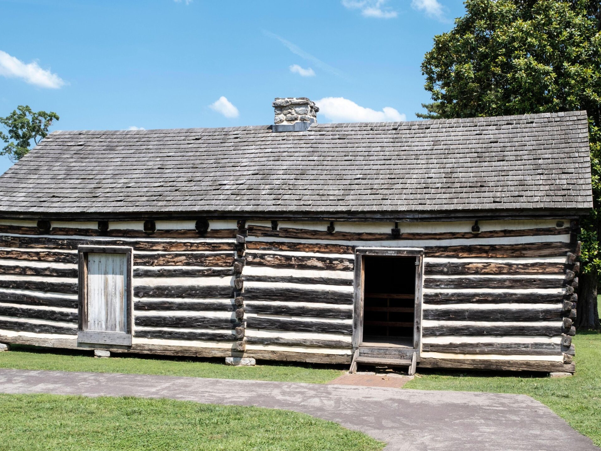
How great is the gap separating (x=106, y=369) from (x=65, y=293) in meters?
2.50

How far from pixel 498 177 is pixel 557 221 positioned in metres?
1.33

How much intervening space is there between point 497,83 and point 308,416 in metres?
14.8

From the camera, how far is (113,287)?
12475 millimetres

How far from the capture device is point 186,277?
39.6 feet

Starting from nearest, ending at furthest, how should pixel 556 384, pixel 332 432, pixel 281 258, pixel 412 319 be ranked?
pixel 332 432, pixel 556 384, pixel 281 258, pixel 412 319

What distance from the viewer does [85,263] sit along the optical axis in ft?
41.4

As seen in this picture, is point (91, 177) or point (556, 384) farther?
point (91, 177)

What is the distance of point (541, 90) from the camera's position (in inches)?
696

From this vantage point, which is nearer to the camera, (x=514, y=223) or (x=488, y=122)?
(x=514, y=223)

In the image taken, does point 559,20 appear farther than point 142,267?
Yes

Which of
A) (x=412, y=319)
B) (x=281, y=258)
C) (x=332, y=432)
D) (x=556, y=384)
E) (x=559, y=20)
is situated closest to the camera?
(x=332, y=432)

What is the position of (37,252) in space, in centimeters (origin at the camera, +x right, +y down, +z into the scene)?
(-524, 53, 1287)

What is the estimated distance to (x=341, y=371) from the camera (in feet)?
36.9

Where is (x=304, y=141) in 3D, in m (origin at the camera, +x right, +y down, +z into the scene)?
(0.08, -1.80, 13.90)

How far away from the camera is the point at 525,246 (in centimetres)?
1081

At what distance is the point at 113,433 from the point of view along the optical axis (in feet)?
21.8

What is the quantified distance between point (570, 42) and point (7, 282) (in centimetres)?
1525

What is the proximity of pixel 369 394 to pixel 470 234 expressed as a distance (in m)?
3.52

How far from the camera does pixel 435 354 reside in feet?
36.5

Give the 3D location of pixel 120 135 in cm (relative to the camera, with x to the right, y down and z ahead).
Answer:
(-433, -217, 1553)

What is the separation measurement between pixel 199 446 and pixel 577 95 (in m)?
14.8

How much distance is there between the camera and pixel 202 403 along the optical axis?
8.08 metres
